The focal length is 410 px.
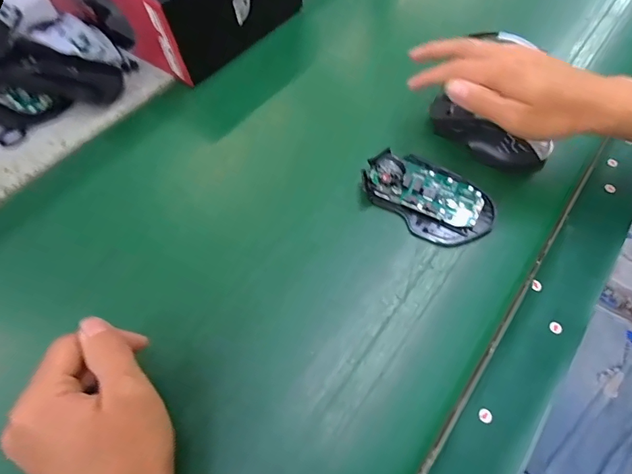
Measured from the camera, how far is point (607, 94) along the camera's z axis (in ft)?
0.932

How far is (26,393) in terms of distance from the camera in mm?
233

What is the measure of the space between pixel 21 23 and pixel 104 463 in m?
0.482

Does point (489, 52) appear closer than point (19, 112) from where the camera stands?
Yes

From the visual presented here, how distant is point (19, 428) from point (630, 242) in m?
1.154

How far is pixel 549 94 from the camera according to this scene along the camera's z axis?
0.963 feet

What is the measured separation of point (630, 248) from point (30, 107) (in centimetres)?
115.1

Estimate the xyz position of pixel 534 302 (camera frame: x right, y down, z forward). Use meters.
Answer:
(0.169, 0.051, 0.303)

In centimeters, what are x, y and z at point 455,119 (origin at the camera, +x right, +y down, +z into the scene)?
(12.9, -10.8, 37.0)

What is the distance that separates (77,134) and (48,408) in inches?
11.27

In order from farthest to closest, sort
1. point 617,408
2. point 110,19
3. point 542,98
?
point 110,19
point 617,408
point 542,98

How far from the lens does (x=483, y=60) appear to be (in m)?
0.320

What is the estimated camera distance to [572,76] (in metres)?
0.290

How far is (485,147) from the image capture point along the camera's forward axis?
0.365 metres

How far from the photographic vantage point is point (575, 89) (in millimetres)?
288

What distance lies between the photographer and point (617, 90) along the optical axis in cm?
28.5

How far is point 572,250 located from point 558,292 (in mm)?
45

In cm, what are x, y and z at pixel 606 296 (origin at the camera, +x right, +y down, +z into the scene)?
(63.7, 12.9, 84.8)

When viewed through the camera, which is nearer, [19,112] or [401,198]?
[401,198]

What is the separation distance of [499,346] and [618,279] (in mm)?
795

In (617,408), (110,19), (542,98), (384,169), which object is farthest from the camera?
(110,19)

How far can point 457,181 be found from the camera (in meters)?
0.360

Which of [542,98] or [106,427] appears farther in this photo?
[542,98]
